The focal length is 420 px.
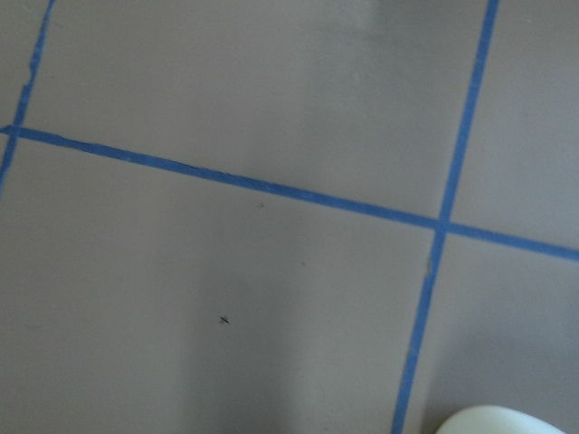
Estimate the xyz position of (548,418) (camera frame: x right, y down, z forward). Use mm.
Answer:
(221, 174, 356)

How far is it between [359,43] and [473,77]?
0.351ft

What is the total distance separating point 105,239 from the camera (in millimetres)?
382

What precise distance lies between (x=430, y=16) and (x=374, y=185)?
16.4cm

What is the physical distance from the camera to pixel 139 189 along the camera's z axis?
1.259ft

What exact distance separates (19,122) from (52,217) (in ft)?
0.32

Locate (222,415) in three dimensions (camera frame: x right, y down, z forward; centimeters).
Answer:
(-6.0, 17.6, 36.8)

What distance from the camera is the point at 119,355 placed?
1.229 ft

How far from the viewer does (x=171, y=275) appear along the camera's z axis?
0.38 metres

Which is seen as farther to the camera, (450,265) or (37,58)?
(37,58)

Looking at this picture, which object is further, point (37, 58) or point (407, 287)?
point (37, 58)

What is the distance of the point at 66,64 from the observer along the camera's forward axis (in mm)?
395

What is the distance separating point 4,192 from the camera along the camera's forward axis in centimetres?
38.9

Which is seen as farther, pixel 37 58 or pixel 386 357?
pixel 37 58

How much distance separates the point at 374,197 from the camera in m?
0.37

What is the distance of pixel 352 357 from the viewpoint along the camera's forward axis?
14.41 inches

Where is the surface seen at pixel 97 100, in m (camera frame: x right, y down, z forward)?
(-0.181, -0.108, 0.391)

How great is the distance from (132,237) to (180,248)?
0.04 m

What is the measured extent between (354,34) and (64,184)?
0.987 ft

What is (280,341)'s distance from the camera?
1.213 ft

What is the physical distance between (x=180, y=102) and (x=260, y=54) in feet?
0.28
